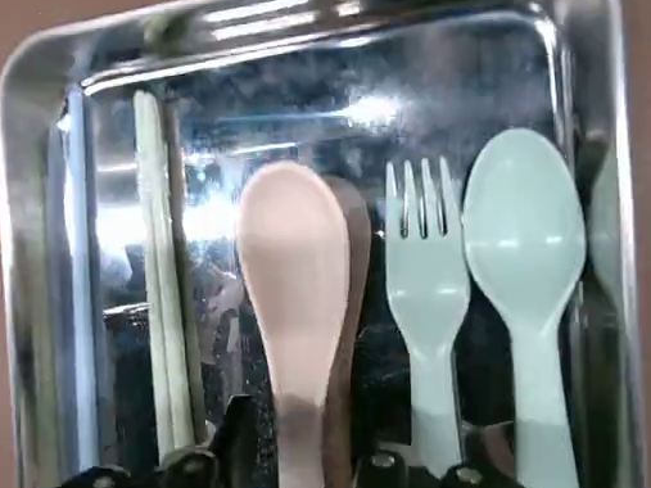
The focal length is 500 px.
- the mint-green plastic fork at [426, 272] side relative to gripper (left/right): Right.
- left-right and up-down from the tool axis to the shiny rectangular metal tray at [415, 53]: 3.5 centimeters right; 11.3 centimeters up.
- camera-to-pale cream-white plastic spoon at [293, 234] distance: 13.6 centimeters.
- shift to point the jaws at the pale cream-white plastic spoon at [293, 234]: 0.1 centimeters left; 5.9 centimeters up.
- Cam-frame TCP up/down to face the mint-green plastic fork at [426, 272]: Up.
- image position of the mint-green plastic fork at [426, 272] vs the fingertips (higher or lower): Higher.
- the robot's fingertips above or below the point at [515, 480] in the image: Above.
